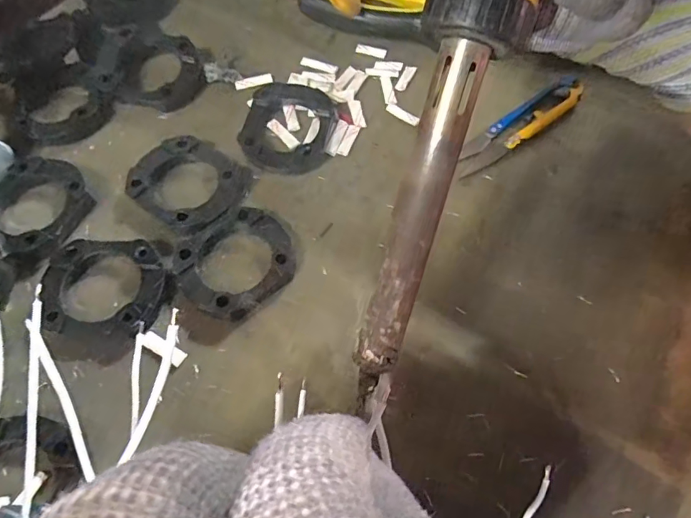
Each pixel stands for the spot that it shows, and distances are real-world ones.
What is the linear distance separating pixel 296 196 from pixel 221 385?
4.25 inches

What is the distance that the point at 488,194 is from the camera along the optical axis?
263 mm

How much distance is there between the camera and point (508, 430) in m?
0.206

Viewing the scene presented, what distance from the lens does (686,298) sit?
0.232 metres

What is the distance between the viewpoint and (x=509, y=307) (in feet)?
0.768

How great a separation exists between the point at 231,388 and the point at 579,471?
6.28 inches

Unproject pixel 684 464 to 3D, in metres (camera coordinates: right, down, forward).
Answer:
(0.149, 0.090, 0.197)

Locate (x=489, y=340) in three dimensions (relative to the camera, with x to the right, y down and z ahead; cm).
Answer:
(7.0, 4.0, 22.5)

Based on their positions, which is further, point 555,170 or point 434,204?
point 555,170

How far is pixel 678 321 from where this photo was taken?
0.226 m

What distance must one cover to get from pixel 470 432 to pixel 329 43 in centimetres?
25.8

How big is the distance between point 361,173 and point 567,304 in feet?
0.435

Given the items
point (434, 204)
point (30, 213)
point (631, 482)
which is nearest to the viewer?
point (434, 204)

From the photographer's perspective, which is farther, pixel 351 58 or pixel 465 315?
pixel 351 58

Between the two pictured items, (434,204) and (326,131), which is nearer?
(434,204)

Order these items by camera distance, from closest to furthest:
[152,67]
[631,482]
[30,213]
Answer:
[631,482] → [30,213] → [152,67]

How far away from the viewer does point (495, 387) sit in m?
0.214

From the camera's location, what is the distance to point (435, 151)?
11.2 cm

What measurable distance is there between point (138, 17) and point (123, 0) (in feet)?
0.067

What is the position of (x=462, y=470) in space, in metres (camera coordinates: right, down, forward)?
(0.051, 0.091, 0.200)

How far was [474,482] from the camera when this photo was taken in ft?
0.649

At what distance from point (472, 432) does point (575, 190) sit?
0.500 feet

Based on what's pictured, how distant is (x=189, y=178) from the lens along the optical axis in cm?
27.6
